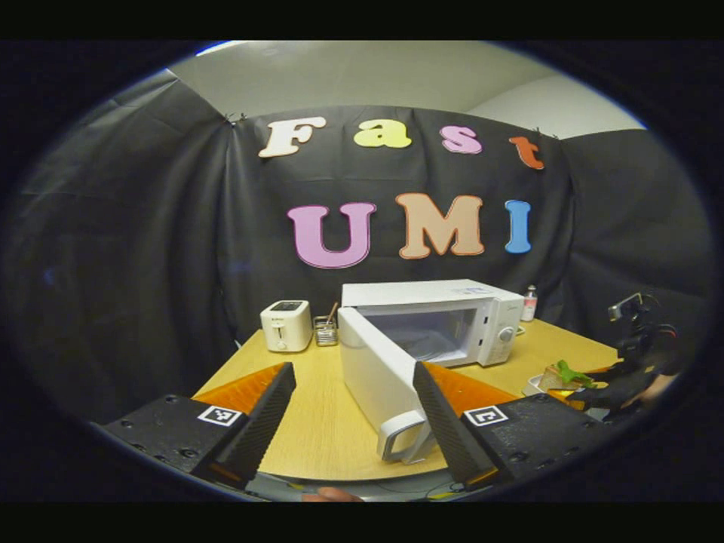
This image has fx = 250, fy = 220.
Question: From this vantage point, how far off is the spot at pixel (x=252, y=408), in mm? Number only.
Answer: 78

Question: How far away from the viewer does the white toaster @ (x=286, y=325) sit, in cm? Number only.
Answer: 65.1

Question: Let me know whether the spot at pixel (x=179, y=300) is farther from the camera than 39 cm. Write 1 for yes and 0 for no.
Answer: 1

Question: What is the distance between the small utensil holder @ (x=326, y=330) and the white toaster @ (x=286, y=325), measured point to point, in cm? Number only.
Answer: 15.3

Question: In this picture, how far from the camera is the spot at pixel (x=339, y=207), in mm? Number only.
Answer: 819

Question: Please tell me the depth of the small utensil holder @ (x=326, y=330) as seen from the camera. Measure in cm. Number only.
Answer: 75.4

